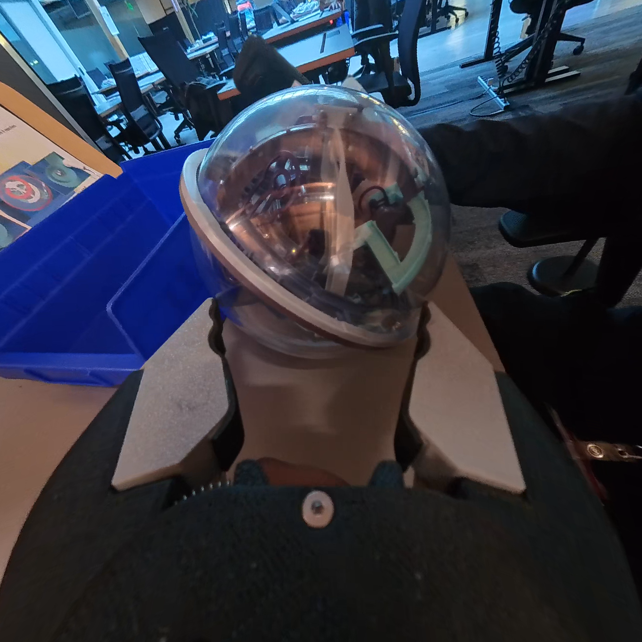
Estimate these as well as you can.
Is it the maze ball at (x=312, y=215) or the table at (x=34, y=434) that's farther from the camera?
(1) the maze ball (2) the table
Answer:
2
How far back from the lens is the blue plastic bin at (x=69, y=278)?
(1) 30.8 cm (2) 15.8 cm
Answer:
1
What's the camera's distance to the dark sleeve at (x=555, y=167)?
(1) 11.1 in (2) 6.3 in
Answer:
1
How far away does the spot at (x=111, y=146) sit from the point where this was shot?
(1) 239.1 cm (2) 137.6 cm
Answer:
1
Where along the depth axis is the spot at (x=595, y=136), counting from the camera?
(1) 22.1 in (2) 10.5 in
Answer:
2
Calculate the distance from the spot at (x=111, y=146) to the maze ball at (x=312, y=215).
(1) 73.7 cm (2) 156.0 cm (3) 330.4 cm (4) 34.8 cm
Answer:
3
